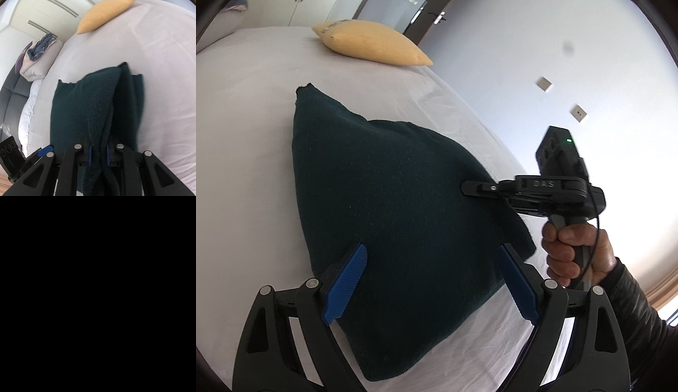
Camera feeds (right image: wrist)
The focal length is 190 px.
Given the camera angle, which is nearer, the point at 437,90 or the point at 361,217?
the point at 361,217

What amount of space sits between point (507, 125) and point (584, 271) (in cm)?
141.0

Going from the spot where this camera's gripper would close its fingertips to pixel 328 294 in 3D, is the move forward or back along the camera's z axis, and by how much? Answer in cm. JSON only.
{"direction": "back", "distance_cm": 6.6}

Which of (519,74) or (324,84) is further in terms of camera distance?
(519,74)

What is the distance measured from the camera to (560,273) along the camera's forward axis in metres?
0.153

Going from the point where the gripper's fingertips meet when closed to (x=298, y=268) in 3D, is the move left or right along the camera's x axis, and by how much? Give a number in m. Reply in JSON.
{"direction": "left", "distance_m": 0.116}

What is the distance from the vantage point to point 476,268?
0.169 m

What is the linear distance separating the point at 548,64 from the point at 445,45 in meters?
1.173

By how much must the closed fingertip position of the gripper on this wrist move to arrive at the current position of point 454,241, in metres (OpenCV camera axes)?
(0.022, 0.010, 0.043)

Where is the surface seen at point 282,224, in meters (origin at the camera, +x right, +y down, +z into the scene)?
(-0.143, 0.029, 0.135)

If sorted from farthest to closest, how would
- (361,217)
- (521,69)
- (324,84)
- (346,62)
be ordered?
(521,69)
(346,62)
(324,84)
(361,217)

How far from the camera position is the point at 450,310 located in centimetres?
14.0

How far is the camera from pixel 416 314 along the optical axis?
5.04 inches

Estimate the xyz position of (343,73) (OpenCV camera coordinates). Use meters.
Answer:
(-0.233, -0.318, 0.375)

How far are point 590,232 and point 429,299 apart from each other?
0.568 feet

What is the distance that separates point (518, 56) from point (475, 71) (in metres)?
0.449

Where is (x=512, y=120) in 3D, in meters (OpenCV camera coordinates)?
(0.626, -0.574, 1.279)

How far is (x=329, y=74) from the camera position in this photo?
0.343 m

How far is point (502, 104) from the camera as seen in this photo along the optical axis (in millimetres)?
1307

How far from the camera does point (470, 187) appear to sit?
21.1 cm

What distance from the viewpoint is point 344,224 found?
0.133m

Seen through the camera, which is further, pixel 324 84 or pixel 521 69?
pixel 521 69

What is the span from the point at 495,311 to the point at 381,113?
0.393 m

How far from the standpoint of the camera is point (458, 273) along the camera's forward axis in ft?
0.523

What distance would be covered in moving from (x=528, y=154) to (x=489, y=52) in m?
1.009

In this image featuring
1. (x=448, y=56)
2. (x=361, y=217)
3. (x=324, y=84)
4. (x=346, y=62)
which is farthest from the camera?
(x=448, y=56)

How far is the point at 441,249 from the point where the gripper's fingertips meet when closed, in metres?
0.036
